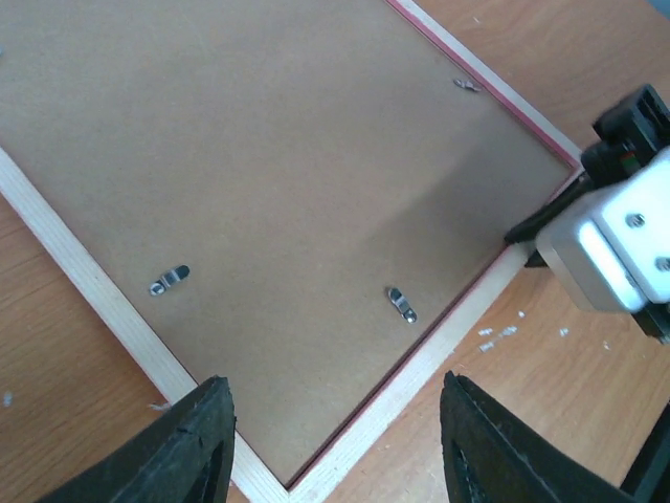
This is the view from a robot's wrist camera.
[request] Let me know the depth of point 459,476. Use inches. Number only.
[reply] 3
[request] From point 652,117, how far is point 342,243? Use inches. Number only.
[reply] 7
[request] Looking at this photo, what's the depth of point 587,16? Use inches. Number only.
[reply] 17
[request] So how much further back is point 270,182 than point 652,117, then? Use inches. Number only.
[reply] 3
[request] Estimate the real-world distance between point 459,476 and point 657,348. Use inches. Number only.
[reply] 11
